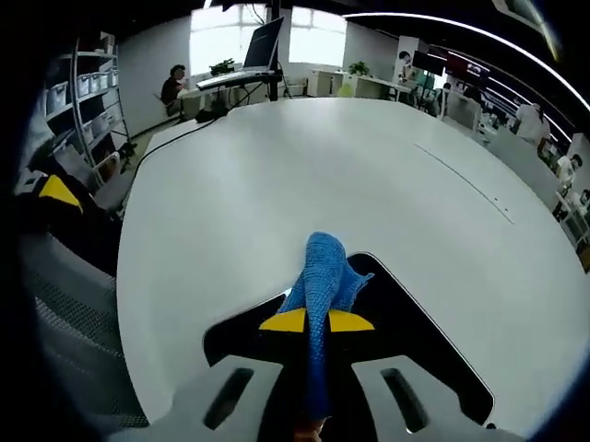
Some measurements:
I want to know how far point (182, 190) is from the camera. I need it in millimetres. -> 221 mm
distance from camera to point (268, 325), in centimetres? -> 8.3 cm
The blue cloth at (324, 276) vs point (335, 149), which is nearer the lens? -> the blue cloth at (324, 276)
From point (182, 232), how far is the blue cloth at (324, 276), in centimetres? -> 15.5 cm
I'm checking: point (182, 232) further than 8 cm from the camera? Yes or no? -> yes
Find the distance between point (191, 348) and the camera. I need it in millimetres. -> 101 mm
